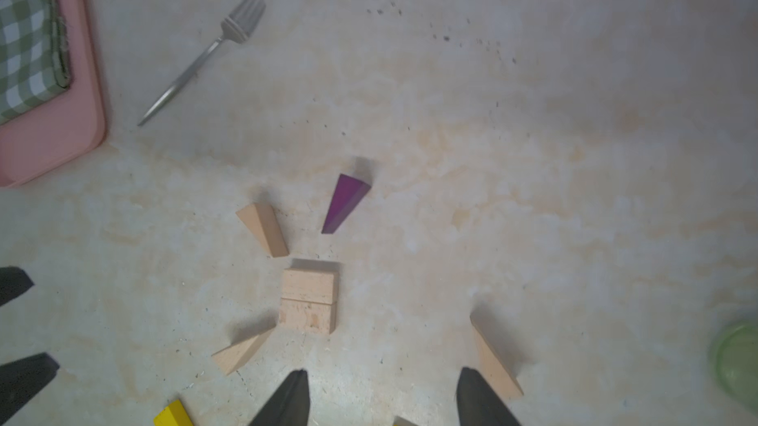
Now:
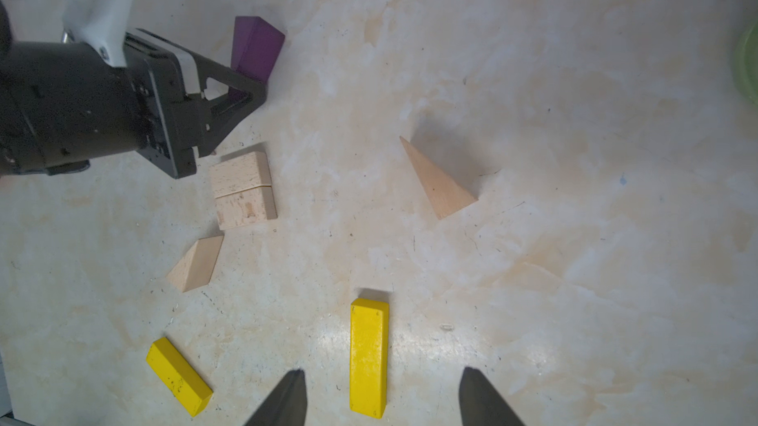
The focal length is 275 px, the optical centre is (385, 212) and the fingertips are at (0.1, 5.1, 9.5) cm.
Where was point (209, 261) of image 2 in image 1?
[255, 348]
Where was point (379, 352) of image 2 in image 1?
out of view
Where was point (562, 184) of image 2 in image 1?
[581, 390]
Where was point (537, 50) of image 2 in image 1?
[582, 287]
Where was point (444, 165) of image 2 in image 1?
[493, 344]
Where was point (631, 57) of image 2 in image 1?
[645, 319]
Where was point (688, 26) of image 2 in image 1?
[684, 315]
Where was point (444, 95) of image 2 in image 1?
[506, 290]
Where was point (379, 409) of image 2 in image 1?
out of view
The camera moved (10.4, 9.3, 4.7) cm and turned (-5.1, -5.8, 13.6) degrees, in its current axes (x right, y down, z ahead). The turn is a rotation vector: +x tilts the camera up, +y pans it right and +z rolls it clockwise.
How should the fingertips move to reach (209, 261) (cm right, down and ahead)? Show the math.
Match in image 1: (255, 348)
Lens distortion: small
Corrected for the turn = (255, 348) rotated by (5.1, 5.8, -13.6) degrees = (322, 336)
Shift in x = 322 - 209 = 113 px
Pixels from centre = 322 - 385 = -63 px
Depth = (focal length × move right - pixels from centre × move ahead) / shift = (275 × 10.4 - (-63) × 4.7) / 113 = (2860 - (-296.1)) / 113 = 3156.1 / 113 = 27.9 cm
Right of the camera ≈ -17.9 cm
Down from the camera ≈ 4.7 cm
From the fingertips = (right, down, depth) - fingertips = (-17.9, 4.7, 27.9) - (0.1, 5.1, 9.5) = (-18.0, -0.4, 18.4) cm
Between the fingers? no
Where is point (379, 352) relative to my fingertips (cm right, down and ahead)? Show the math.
Match in image 1: out of view, so can't triangulate
Depth ≈ 22.0 cm
Right of the camera ≈ -0.5 cm
Down from the camera ≈ 10.4 cm
From the fingertips = (right, down, depth) - fingertips = (-0.5, 10.4, 22.0) - (0.1, 5.1, 9.5) = (-0.6, 5.3, 12.5) cm
Between the fingers? no
